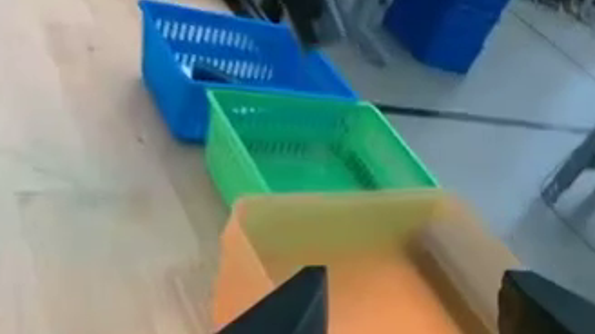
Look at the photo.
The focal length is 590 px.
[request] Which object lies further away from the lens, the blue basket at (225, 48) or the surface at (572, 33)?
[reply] the surface at (572, 33)
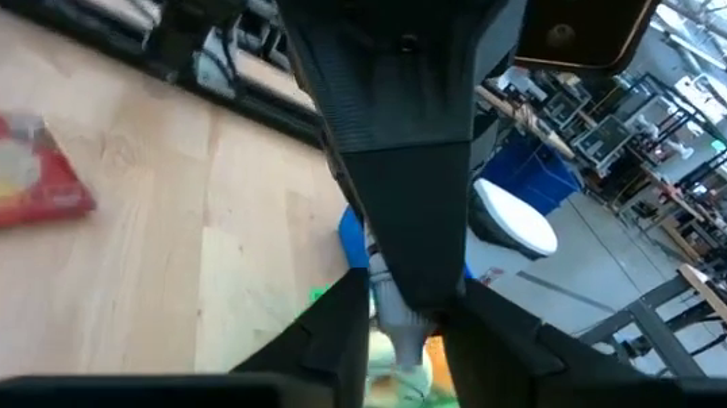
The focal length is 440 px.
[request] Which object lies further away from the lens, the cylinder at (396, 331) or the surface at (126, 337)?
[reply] the surface at (126, 337)
